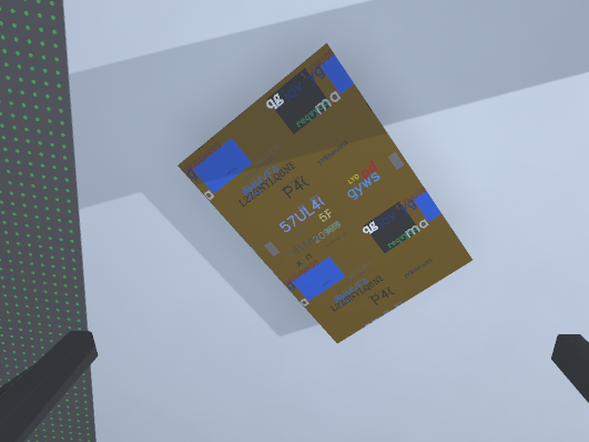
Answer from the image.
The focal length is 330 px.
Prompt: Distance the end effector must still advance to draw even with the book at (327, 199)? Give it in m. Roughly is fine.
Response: 0.15 metres

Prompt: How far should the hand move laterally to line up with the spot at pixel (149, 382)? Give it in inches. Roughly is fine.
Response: left by 6 inches

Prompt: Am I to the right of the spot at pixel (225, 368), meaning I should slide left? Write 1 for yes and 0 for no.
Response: 1

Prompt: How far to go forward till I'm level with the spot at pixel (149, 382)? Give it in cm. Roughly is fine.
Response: 17 centimetres

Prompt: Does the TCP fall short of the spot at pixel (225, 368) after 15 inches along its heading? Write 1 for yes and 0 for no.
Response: 0

